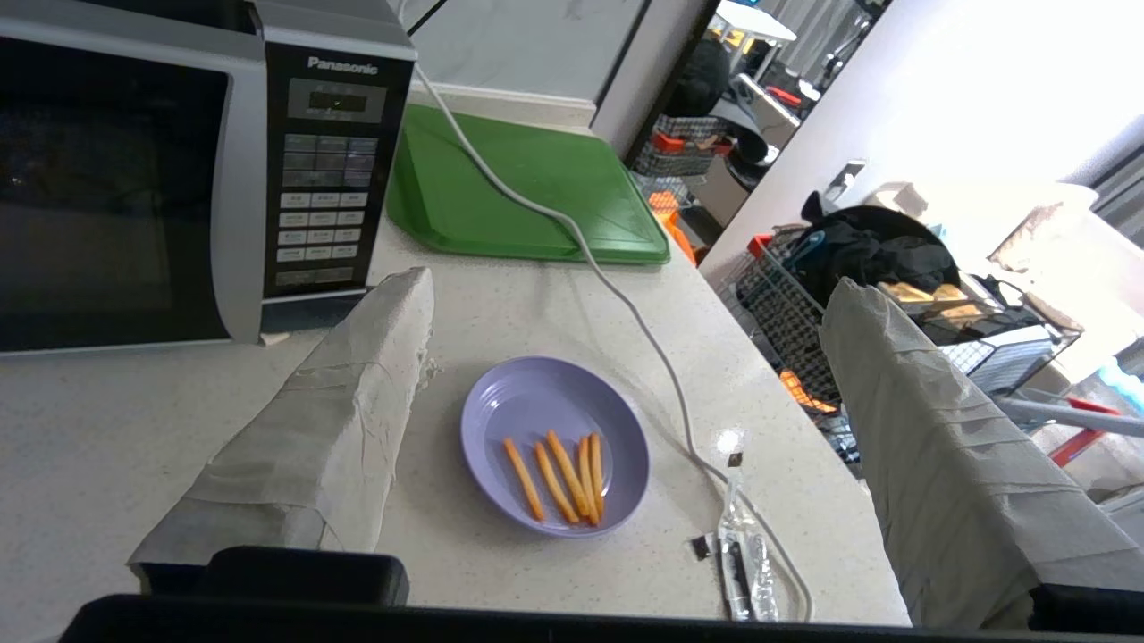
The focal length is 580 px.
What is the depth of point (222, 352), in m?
0.51
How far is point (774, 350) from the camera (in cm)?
127.6
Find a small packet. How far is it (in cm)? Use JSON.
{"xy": [744, 563], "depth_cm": 58.0}
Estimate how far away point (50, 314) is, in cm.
41.6
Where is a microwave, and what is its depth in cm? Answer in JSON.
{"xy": [200, 112], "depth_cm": 34.8}
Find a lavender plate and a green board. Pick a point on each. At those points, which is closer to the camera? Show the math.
Lavender plate: at (538, 394), depth ≈ 60.7 cm
Green board: at (558, 166), depth ≈ 87.3 cm
Depths: 60.7 < 87.3
Closer: lavender plate
